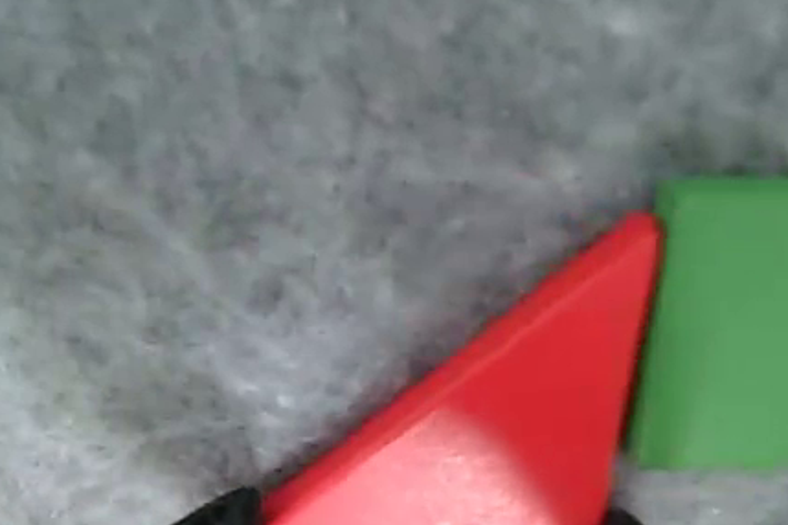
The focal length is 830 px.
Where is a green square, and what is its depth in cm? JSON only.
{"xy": [783, 322], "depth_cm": 9.5}
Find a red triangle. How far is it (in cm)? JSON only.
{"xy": [480, 498], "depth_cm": 10.7}
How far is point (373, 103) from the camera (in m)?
0.093
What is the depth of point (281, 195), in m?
0.099
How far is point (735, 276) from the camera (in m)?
0.092
